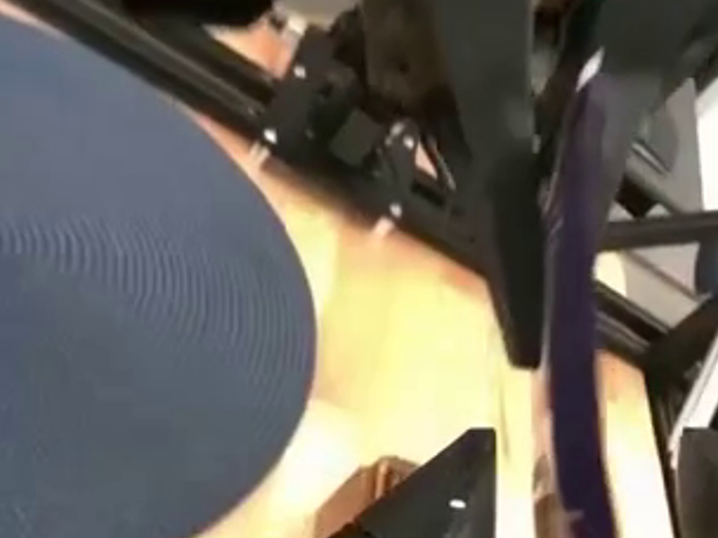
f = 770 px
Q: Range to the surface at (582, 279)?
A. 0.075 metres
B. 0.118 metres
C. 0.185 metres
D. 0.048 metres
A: B.
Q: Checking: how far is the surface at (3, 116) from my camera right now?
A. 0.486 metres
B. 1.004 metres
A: A.
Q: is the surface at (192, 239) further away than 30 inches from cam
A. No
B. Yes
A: A.
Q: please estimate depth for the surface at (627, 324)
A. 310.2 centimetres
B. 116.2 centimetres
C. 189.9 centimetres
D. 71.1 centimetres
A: D.
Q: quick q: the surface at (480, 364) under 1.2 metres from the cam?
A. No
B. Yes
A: B.
